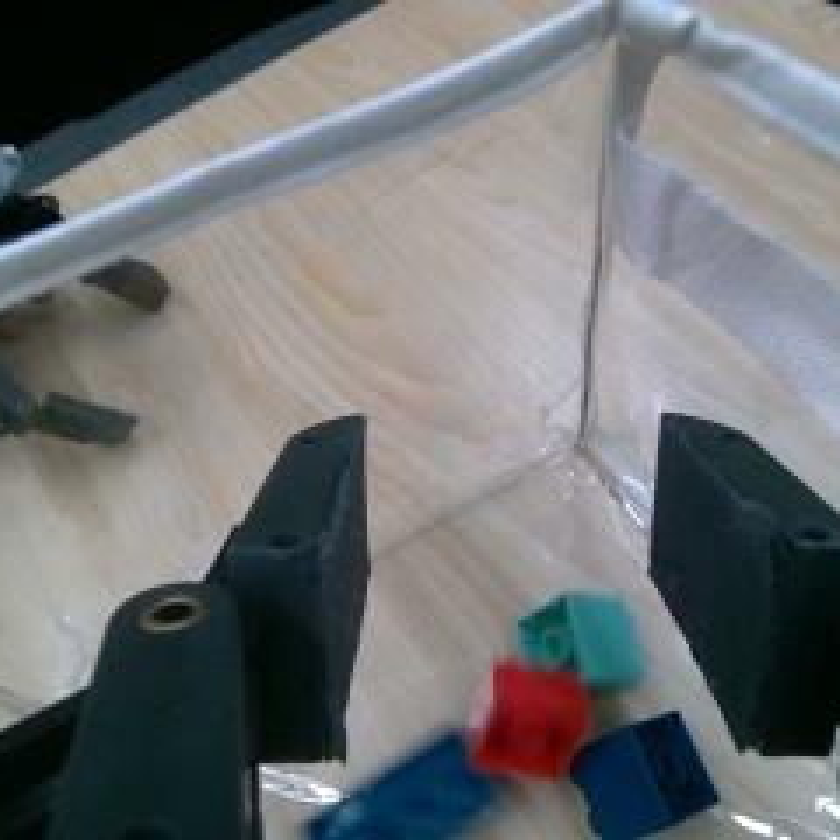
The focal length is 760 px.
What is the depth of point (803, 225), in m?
0.377
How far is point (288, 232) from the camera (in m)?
0.415
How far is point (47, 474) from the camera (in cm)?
35.5
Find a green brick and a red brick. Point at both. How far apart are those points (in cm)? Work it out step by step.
Green brick: pixel (589, 638), depth ≈ 26.5 cm
Red brick: pixel (530, 715), depth ≈ 23.5 cm
Difference in the image plane ≈ 2.8 cm
Depth difference = 26.5 - 23.5 = 3.0 cm
Total distance = √(difference in the image plane² + depth difference²) = √(2.8² + 3.0²) = 4.1 cm
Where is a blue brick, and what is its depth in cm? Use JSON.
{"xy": [645, 775], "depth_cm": 23.7}
